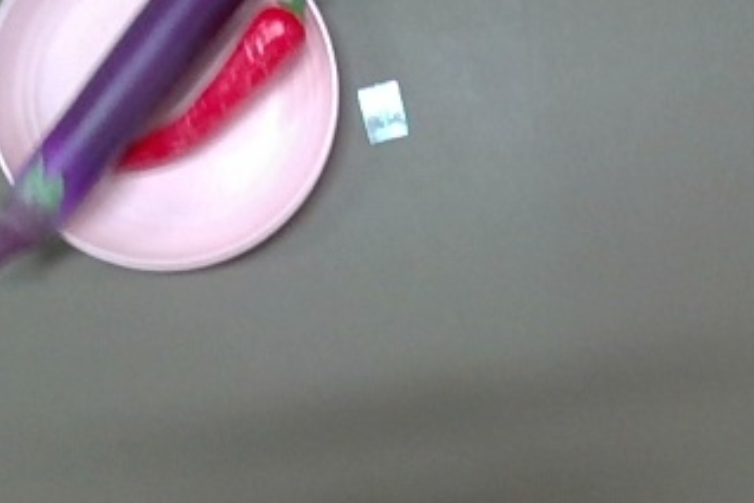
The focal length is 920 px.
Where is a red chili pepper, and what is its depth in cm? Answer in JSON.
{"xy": [276, 34], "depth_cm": 50.4}
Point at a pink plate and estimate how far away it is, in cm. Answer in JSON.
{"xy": [195, 212], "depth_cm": 53.4}
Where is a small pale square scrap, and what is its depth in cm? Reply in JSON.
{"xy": [380, 100], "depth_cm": 53.9}
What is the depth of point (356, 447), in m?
0.551
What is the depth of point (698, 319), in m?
0.552
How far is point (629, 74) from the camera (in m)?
0.542
